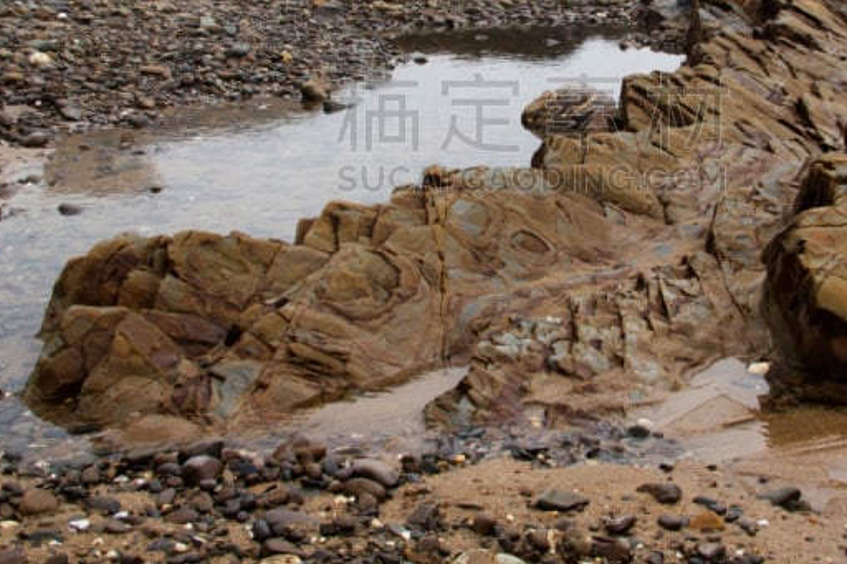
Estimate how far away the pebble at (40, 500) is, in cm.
469.1
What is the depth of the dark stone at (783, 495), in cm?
481.4
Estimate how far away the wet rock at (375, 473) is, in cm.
503.1
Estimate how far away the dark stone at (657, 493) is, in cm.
482.0
